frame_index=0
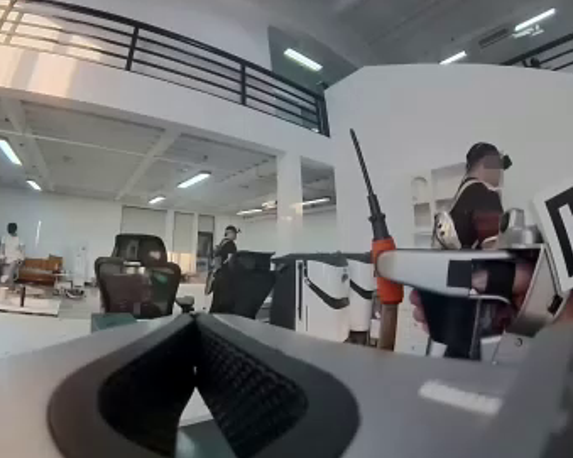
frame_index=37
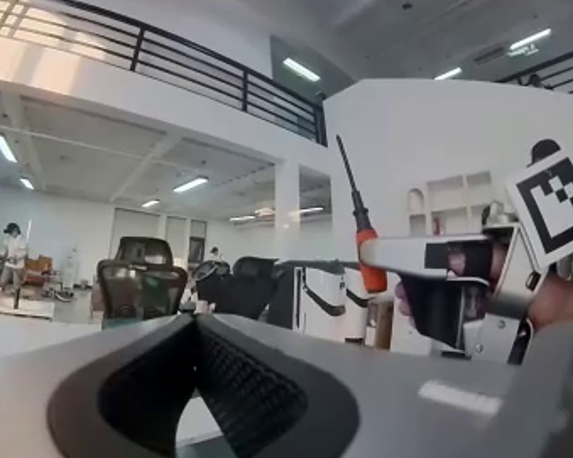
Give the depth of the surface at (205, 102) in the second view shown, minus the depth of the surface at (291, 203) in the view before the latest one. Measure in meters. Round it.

-0.9

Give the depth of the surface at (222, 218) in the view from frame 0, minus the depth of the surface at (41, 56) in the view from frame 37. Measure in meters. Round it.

4.5

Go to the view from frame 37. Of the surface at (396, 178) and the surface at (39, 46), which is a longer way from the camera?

surface at (396, 178)

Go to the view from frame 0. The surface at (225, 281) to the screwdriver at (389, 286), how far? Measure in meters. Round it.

1.5

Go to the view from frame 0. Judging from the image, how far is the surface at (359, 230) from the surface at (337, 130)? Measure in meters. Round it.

1.6

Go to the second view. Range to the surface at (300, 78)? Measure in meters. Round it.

5.3

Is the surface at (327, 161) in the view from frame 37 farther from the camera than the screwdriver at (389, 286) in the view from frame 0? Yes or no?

yes

